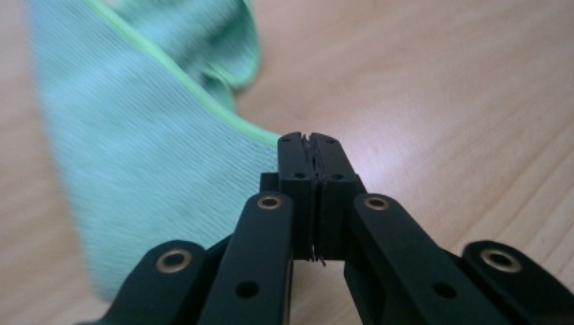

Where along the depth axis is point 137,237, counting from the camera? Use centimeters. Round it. 13 centimeters
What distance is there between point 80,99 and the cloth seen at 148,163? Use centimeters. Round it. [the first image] 6 centimeters
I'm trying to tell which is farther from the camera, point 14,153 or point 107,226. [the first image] point 14,153
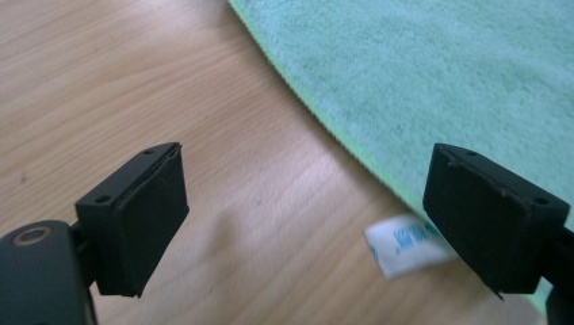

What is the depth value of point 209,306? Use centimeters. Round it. 11 centimeters
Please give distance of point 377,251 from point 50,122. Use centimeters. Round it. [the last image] 17 centimeters
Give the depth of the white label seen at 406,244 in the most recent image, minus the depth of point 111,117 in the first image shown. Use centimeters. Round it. -4 centimeters
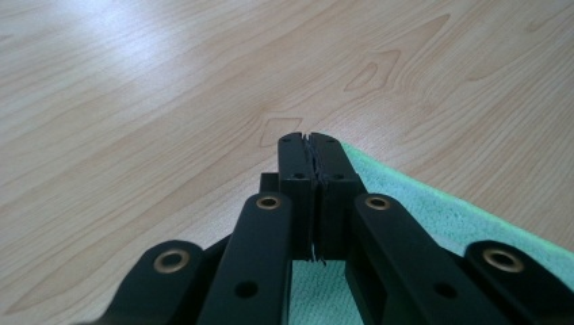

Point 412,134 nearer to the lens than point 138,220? no
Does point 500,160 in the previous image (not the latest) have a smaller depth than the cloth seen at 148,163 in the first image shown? yes
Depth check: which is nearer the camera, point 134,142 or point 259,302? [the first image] point 259,302
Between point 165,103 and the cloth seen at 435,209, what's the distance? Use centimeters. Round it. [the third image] 16 centimeters
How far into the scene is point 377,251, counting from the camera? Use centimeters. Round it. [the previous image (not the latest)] 12 centimeters
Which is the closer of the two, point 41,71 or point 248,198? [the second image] point 248,198
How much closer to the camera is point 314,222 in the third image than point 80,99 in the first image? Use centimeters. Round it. 8 centimeters
